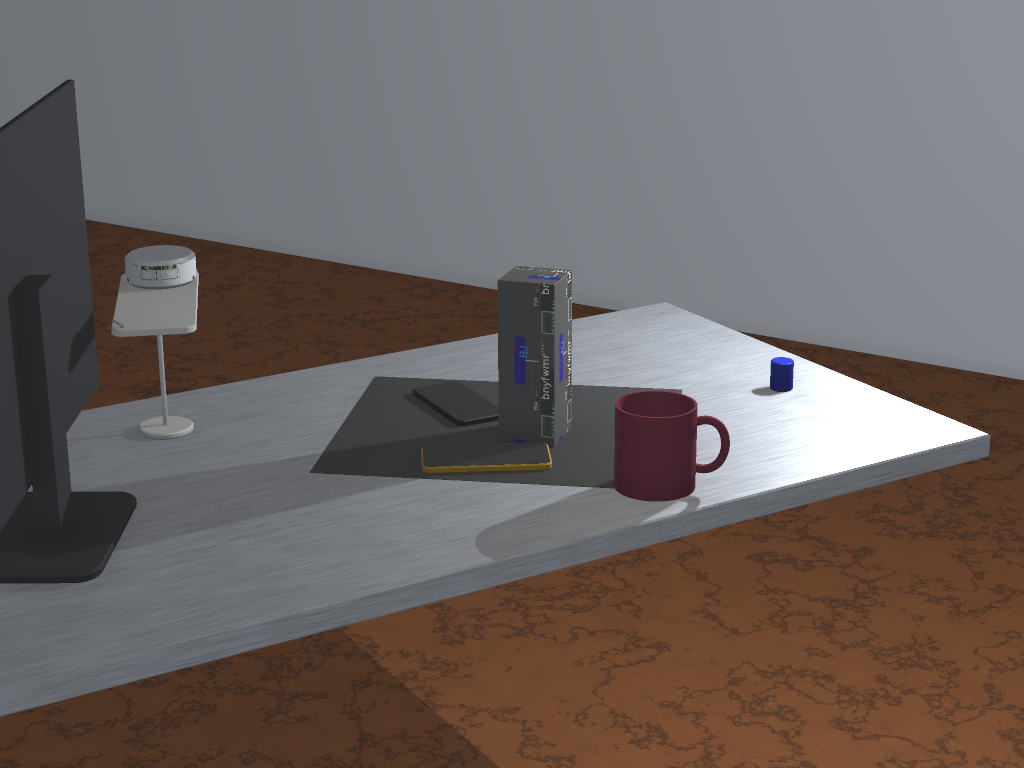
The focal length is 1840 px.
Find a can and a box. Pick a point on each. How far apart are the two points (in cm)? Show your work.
Can: pixel (160, 267), depth ≈ 221.3 cm
Box: pixel (534, 354), depth ≈ 215.1 cm
Offset in the image plane ≈ 46.1 cm
Depth offset = 221.3 − 215.1 = 6.2 cm
Straight-line distance = √(offset in the image plane² + depth offset²) = √(46.1² + 6.2²) = 46.5 cm
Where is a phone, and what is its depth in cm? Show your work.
Location: (485, 457)
Opposite edges: (421, 459), (550, 455)
Size in the image = √((550 − 421)² + (459 − 455)²) = 129 px
Physical size ≈ 14.9 cm
Distance = focal length × physical size / size in the image = 1840 × 14.9 / 129 = 212.5 cm
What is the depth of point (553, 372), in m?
2.150
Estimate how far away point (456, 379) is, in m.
2.420
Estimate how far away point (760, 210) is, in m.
4.984
